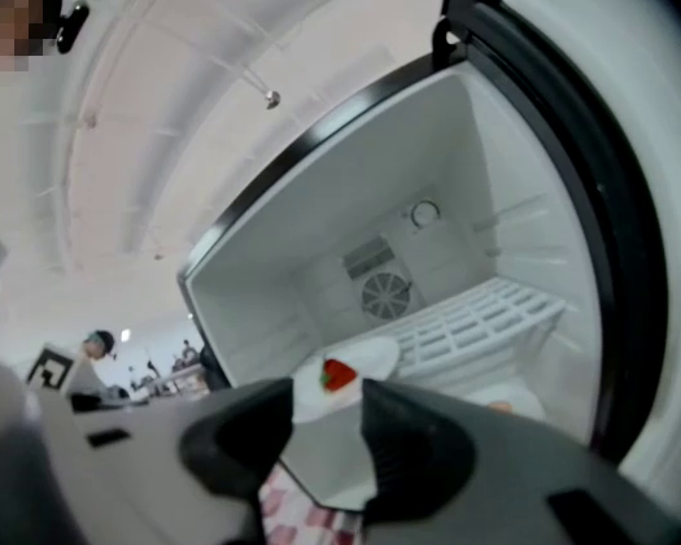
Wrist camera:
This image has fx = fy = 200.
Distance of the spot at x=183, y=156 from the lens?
1.932 metres
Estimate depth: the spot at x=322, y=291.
0.377 metres
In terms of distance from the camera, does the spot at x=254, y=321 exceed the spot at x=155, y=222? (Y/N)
N
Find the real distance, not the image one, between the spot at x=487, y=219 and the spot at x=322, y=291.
0.290 metres
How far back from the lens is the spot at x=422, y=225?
0.304 metres
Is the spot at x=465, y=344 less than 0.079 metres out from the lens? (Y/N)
N
